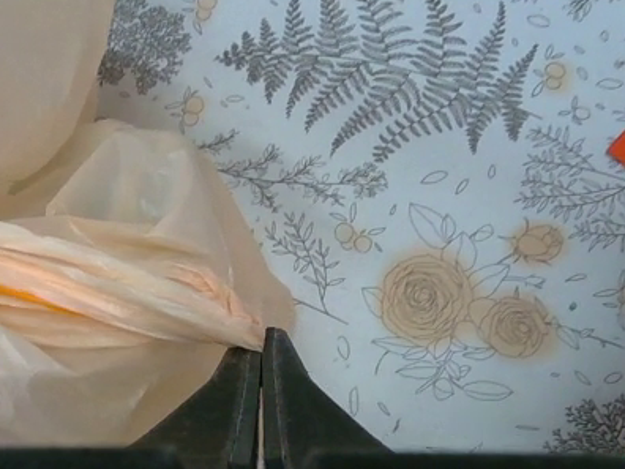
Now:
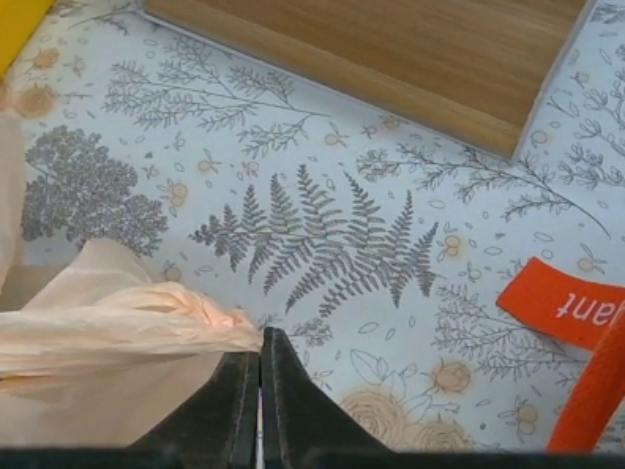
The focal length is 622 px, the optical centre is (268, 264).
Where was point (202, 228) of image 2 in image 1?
[233, 48]
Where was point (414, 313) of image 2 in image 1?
[495, 161]
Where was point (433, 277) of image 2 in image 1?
[524, 115]
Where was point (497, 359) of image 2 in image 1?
[601, 223]
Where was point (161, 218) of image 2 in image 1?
[183, 36]
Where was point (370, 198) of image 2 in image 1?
[449, 12]
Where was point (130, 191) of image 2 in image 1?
[146, 2]
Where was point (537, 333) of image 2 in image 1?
out of view
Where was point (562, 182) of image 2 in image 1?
out of view
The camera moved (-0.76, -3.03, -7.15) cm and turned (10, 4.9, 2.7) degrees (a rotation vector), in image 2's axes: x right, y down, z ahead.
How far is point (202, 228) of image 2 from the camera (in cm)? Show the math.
Same point in image 1: (233, 48)
Lens distortion: small
Without the rotation = (233, 48) rotated by (-10, -4.9, -2.7) degrees = (174, 165)
Shift in y = 165 - 228 = -63 px
Pixels from centre = 165 - 264 = -99 px
Depth = (focal length * move down - pixels from centre * move ahead) / shift = (622 * (-3.03) - (-99) * (-7.15)) / (-63) = (-1884.66 - 707.85) / (-63) = -2592.51 / (-63) = 41.2 cm
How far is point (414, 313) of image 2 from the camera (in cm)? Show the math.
Same point in image 1: (495, 161)
Lens distortion: small
Without the rotation = (495, 161) rotated by (-10, -4.9, -2.7) degrees = (431, 263)
Shift in y = 263 - 313 = -50 px
Pixels from centre = 263 - 264 = -1 px
Depth = (focal length * move down - pixels from centre * move ahead) / shift = (622 * (-3.03) - (-1) * (-7.15)) / (-50) = (-1884.66 - 7.15) / (-50) = -1891.81 / (-50) = 37.8 cm
